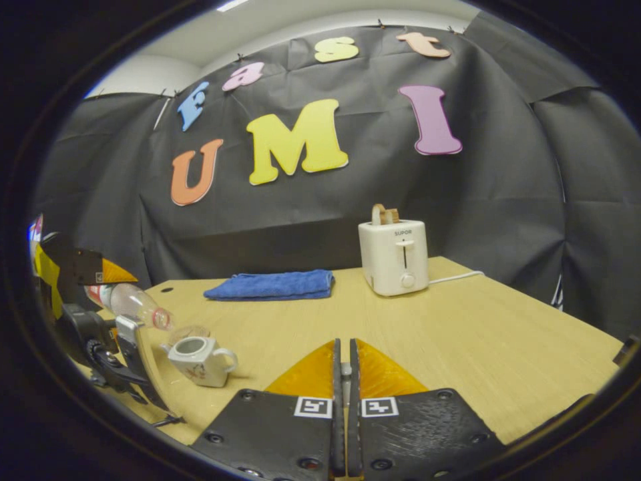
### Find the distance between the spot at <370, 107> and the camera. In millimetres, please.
approx. 636 mm

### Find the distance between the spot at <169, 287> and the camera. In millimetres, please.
approx. 781 mm

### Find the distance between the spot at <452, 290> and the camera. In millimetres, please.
approx. 412 mm

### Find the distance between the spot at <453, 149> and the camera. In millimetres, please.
approx. 571 mm

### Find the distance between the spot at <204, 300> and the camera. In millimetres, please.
approx. 576 mm

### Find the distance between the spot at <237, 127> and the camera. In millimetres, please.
approx. 798 mm

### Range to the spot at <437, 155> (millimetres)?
approx. 596 mm

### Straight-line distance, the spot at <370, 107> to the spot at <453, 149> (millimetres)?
approx. 328 mm

